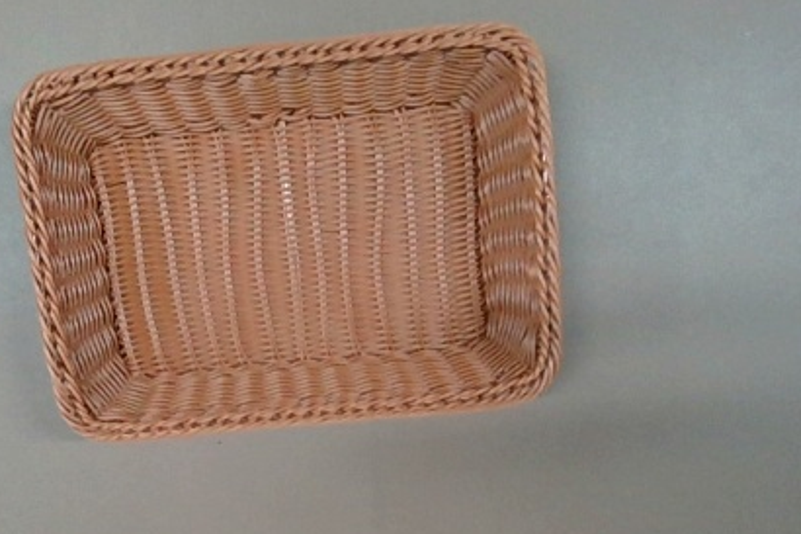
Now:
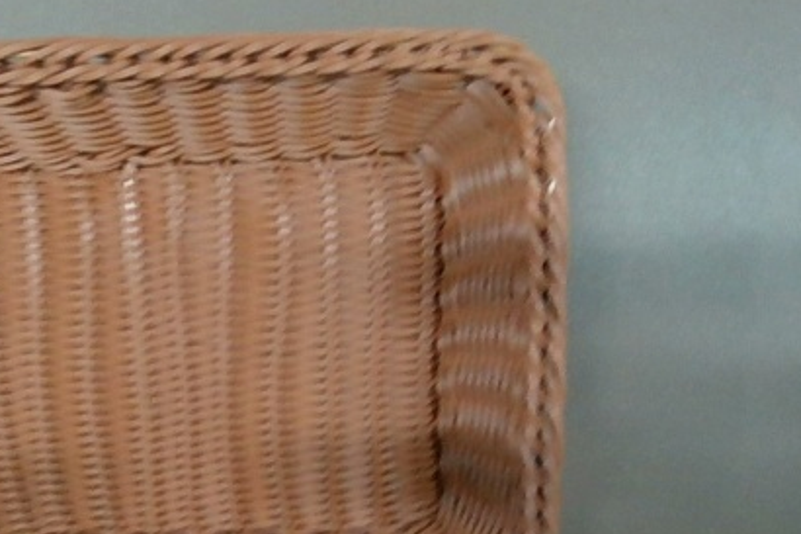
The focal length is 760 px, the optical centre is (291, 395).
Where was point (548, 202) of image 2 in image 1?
[539, 118]
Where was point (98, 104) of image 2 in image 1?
[270, 82]
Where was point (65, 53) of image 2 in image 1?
[257, 53]
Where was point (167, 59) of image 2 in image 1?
[315, 52]
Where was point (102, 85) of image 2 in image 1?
[276, 70]
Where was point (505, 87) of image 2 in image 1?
[509, 53]
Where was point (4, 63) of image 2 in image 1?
[223, 61]
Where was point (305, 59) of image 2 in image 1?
[393, 46]
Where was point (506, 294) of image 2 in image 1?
[519, 178]
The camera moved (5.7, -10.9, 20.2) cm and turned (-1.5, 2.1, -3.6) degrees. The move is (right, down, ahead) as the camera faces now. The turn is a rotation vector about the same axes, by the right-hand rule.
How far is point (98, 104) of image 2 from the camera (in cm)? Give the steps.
In image 1: (270, 82)
Lens distortion: small
Corrected for the turn = (270, 82) rotated by (1.5, -2.1, 3.6) degrees = (262, 56)
Shift in x = 262 − 98 = 164 px
Pixels from centre = 262 − 291 = -29 px
Depth = (focal length × move right − pixels from centre × move ahead) / shift = (760 × 5.7 − (-29) × 20.2) / 164 = (4332 − (-585.8)) / 164 = 4917.8 / 164 = 30.0 cm
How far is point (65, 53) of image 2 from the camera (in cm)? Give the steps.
In image 1: (257, 53)
Lens distortion: small
Corrected for the turn = (257, 53) rotated by (1.5, -2.1, 3.6) degrees = (251, 26)
Shift in x = 251 − 65 = 186 px
Pixels from centre = 251 − 291 = -40 px
Depth = (focal length × move right − pixels from centre × move ahead) / shift = (760 × 5.7 − (-40) × 20.2) / 186 = (4332 − (-808)) / 186 = 5140 / 186 = 27.6 cm
